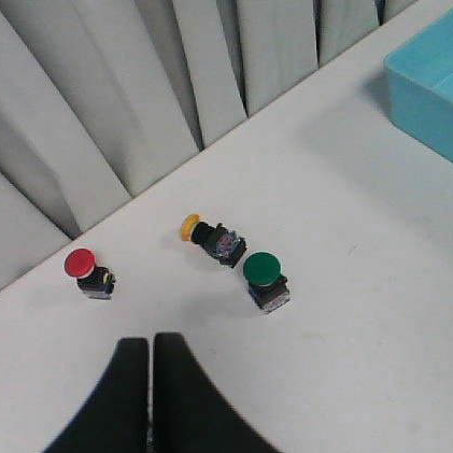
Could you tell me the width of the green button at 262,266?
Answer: 3.7 cm.
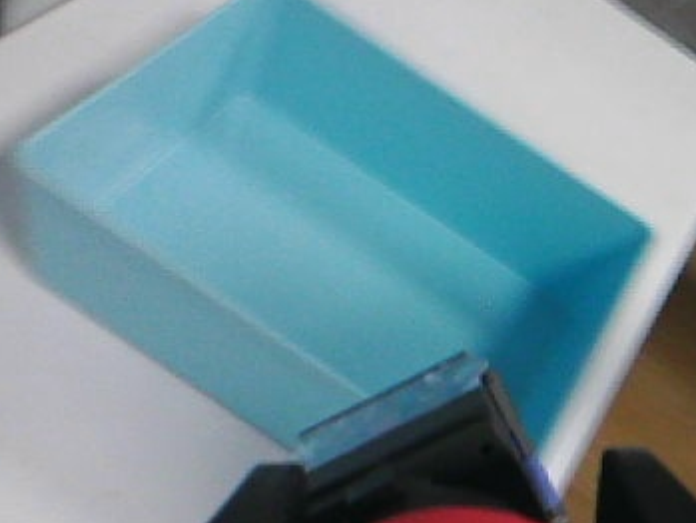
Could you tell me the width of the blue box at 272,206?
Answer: 30.7 cm.
